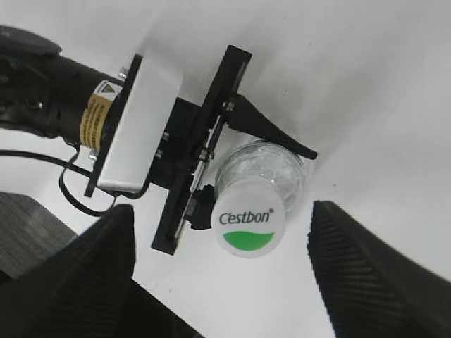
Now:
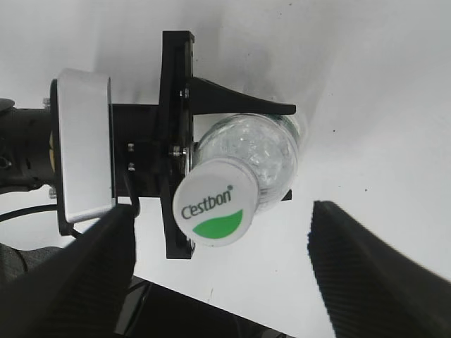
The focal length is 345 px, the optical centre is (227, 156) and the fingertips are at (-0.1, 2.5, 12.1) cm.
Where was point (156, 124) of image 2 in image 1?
[194, 124]
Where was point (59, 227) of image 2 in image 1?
[87, 187]
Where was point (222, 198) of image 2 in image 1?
[261, 217]
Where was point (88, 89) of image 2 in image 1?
[165, 77]
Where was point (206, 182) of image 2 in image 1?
[253, 198]
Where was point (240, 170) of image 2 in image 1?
[278, 198]
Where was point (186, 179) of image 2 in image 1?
[233, 190]
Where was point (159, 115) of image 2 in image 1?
[199, 117]
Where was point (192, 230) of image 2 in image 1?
[222, 235]
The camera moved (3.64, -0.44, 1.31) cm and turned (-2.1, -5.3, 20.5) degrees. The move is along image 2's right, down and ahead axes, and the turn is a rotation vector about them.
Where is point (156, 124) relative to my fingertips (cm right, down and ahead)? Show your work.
Same point in image 1: (194, 124)
Lens distortion: small
Corrected for the turn = (194, 124) rotated by (2.1, 5.3, -20.5) degrees = (214, 120)
Parallax in x = 214 - 156 = 58 px
Pixels from centre = 214 - 227 = -13 px
Depth = (focal length * move right - pixels from centre * move ahead) / parallax = (345 * 3.64 - (-13) * 1.31) / 58 = (1255.8 - (-17.03)) / 58 = 1272.83 / 58 = 21.9 cm
Right of the camera = (x - centre x) * depth / focal length = (156 - 227) * 21.9 / 345 = -4.5 cm
Down from the camera = (y - centre y) * depth / focal length = (124 - 156) * 21.9 / 345 = -2.0 cm
From the fingertips = (right, down, depth) - fingertips = (-4.5, -2.0, 21.9) - (-0.1, 2.5, 12.1) = (-4.4, -4.5, 9.8) cm
Is that point where the fingertips would close? no
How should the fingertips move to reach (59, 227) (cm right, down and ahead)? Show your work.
Same point in image 1: (87, 187)
Lens distortion: small
Corrected for the turn = (87, 187) rotated by (2.1, 5.3, -20.5) degrees = (139, 214)
Parallax in x = 139 - 59 = 80 px
Pixels from centre = 139 - 227 = -88 px
Depth = (focal length * move right - pixels from centre * move ahead) / parallax = (345 * 3.64 - (-88) * 1.31) / 80 = (1255.8 - (-115.28)) / 80 = 1371.08 / 80 = 17.1 cm
Right of the camera = (x - centre x) * depth / focal length = (59 - 227) * 17.1 / 345 = -8.3 cm
Down from the camera = (y - centre y) * depth / focal length = (227 - 156) * 17.1 / 345 = 3.5 cm
From the fingertips = (right, down, depth) - fingertips = (-8.3, 3.5, 17.1) - (-0.1, 2.5, 12.1) = (-8.2, 1.0, 5.0) cm
Is that point where the fingertips would close? no
